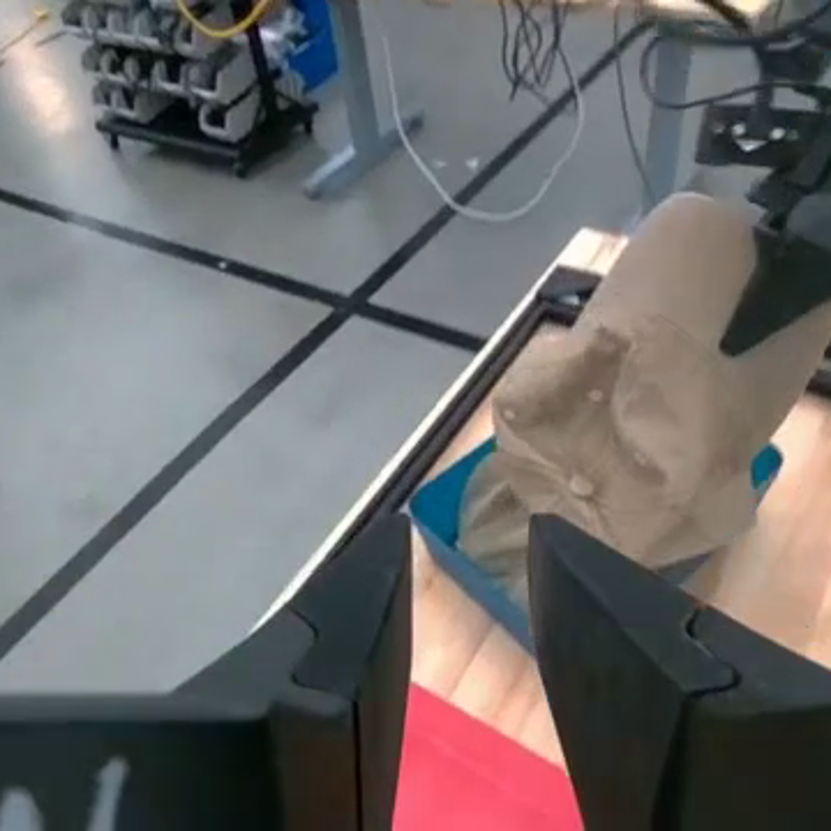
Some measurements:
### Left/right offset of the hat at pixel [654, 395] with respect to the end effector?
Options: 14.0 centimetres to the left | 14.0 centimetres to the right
14.0 centimetres to the right

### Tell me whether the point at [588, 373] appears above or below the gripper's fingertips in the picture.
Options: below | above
above

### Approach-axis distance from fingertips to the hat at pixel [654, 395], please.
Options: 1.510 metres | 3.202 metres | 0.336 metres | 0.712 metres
0.336 metres

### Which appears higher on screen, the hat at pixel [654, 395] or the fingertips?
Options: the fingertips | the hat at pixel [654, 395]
the hat at pixel [654, 395]

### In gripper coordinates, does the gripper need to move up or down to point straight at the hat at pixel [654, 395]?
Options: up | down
down

